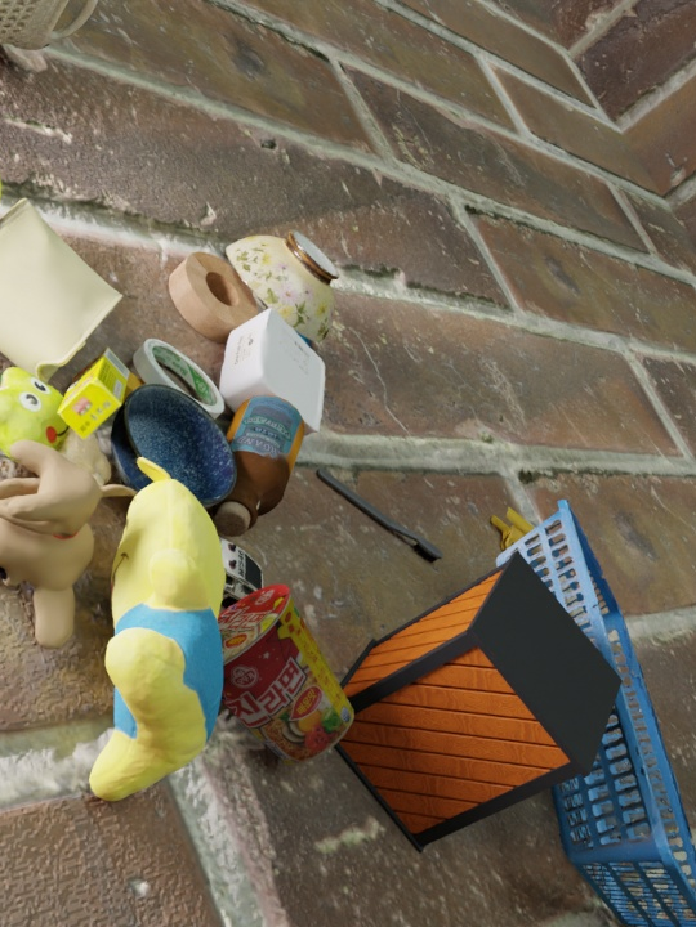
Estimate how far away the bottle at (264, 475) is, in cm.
103.4
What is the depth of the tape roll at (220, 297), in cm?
118.6
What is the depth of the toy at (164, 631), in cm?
81.4
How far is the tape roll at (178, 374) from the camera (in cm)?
105.5
